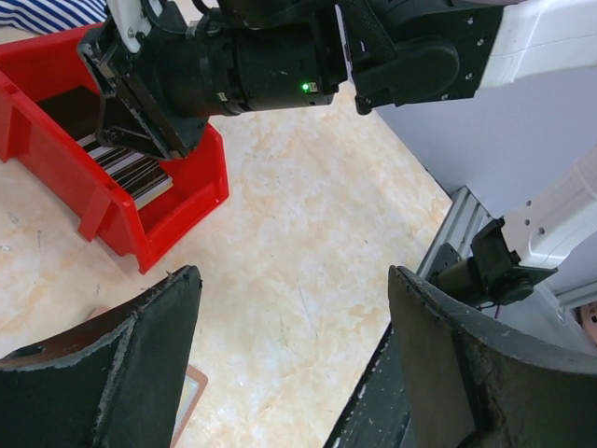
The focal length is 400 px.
**How far back from the lens is the surface at (305, 351), in centimetres? Roughly is fine. Number only.**
40

**How far back from the lens is the surface at (277, 174), in centimetres? Roughly is fine. Number only.**
50

**How far back from the lens is the surface at (51, 251), in centimetres? Roughly is fine. Number only.**
30

**How far back from the lens is the surface at (292, 51), in centimetres? Roughly is fine. Number only.**
22

**How far back from the lens is the surface at (25, 313), in centimetres? Roughly is fine. Number only.**
27

**How far back from the lens is the surface at (574, 254), in centimetres? Roughly is fine. Number only.**
76

**The surface at (516, 65) is how far from the camera, in centimetres? Roughly is fine. Number only.**
23

